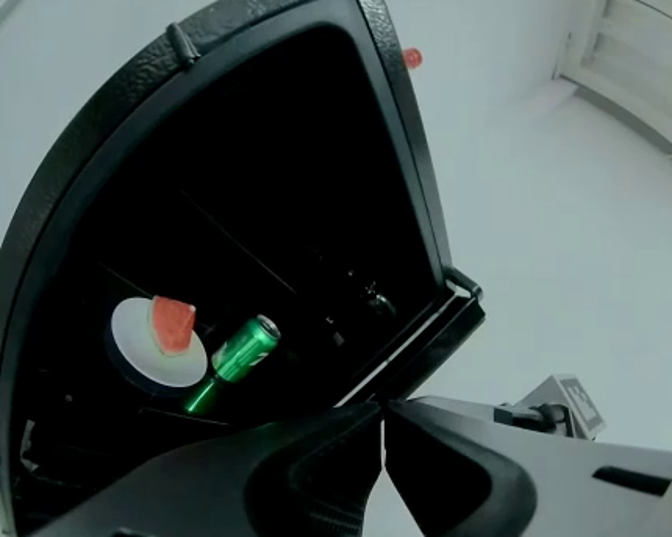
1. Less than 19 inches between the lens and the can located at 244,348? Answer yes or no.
Yes.
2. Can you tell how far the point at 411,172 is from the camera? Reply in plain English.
The range from the camera to the point at 411,172 is 185 millimetres.
